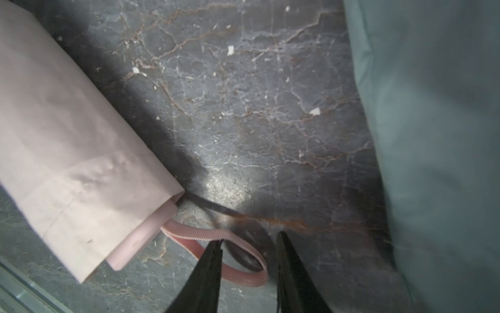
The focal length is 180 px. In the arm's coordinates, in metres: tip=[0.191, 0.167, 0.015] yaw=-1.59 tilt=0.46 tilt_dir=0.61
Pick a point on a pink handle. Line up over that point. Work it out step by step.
Pink handle: pixel (183, 234)
Going straight down, the gripper lands at: (250, 244)
Gap right in the picture ≈ -0.036 m
Gap up in the picture ≈ 0.007 m
Picture right, in the arm's axes = (cos(yaw), sin(yaw)) = (cos(-1.59), sin(-1.59)) = (-0.019, -1.000)
Picture up, in the arm's axes = (-sin(yaw), cos(yaw)) = (1.000, -0.019)
Move = gap right * picture right + gap up * picture up = -0.036 * (-0.019, -1.000) + 0.007 * (1.000, -0.019) = (0.008, 0.036) m
Goal = tip + move = (0.191, 0.167) + (0.008, 0.036) = (0.199, 0.203) m
Distance to move = sqrt(0.008^2 + 0.036^2) = 0.037 m
Lined up already (within 0.02 m)? 0.037 >= 0.02, so no
